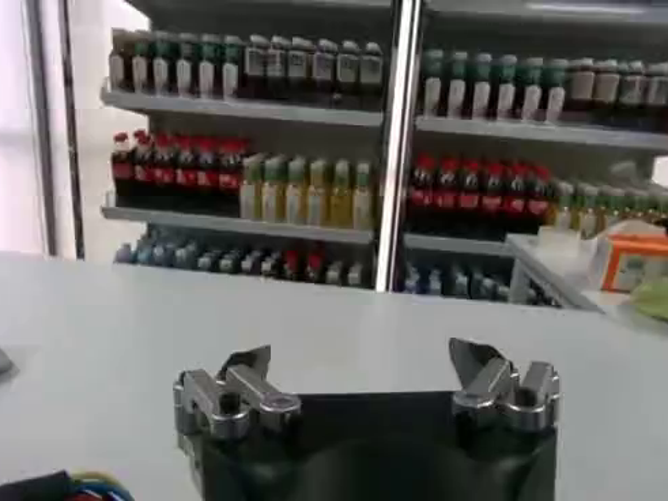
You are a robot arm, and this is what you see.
Q1. Depth comparison between the spot at pixel column 298, row 179 and the spot at pixel column 393, row 55: which is farther?
A1. the spot at pixel column 298, row 179

Q2. The spot at pixel column 502, row 199 is how far from the camera?
A2. around 4.5 ft

Q3. What is the depth value of the spot at pixel column 426, row 113?
A3. around 4.4 ft

Q4. I need to know: is the spot at pixel column 109, row 134 over 9.8 ft from the camera?
A4. no

Q5. At what distance from the camera does the spot at pixel column 340, row 130 appear?
A5. around 5.5 ft

